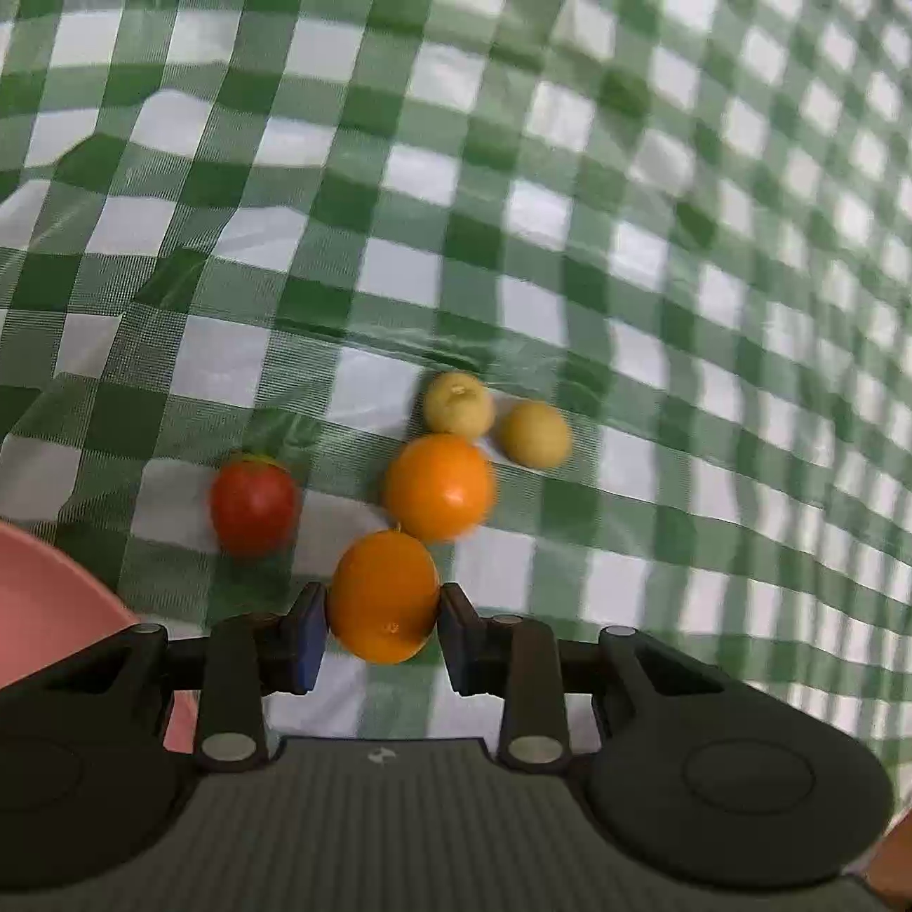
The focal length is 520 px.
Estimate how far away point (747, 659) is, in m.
0.206
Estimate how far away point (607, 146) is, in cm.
21.4
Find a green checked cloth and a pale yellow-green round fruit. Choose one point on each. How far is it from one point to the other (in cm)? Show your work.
Green checked cloth: pixel (139, 242), depth ≈ 17.7 cm
Pale yellow-green round fruit: pixel (455, 403), depth ≈ 18.0 cm
Gap in the image plane ≈ 13.9 cm
Depth gap = 18.0 - 17.7 = 0.3 cm
Distance = √(gap in the image plane² + depth gap²) = √(13.9² + 0.3²) = 13.9 cm
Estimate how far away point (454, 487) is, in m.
0.165
